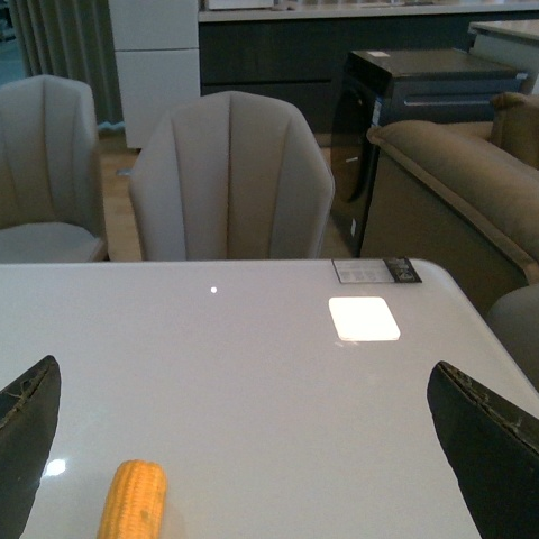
> tcp to the corn along the approach axis, how far
14.7 cm
> In the wrist cam view, is the corn up or down from where the gripper points, and by how much?
27.5 cm down
> Does the corn sit on the left-hand side of the gripper in this picture? Answer yes or no.
yes
